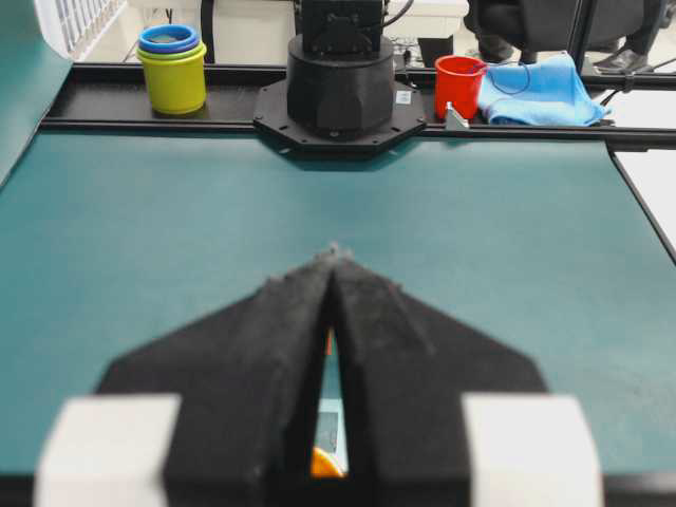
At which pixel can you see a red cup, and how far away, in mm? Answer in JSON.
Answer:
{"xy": [459, 86], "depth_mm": 826}

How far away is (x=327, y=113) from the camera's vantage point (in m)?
0.739

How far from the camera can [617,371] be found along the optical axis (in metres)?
0.499

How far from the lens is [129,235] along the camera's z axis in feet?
2.137

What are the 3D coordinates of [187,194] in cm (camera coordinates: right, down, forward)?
(-14.9, -5.8, 72.1)

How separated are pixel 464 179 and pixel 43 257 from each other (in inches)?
17.67

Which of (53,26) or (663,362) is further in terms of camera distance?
(53,26)

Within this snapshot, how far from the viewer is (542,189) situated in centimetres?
74.4

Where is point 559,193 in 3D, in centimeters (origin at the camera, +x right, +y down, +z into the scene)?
(25.6, -6.1, 73.7)

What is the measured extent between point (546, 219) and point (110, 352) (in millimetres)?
442

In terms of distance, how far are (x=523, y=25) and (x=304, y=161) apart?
1381 millimetres

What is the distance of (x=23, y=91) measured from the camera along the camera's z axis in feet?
2.602

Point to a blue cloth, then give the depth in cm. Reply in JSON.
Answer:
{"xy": [539, 89], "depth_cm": 88.7}

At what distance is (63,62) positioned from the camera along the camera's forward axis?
35.05 inches

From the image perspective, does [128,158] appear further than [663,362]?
Yes

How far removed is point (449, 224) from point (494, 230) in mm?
45

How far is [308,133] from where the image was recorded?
0.774 metres

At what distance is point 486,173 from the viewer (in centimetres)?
77.5
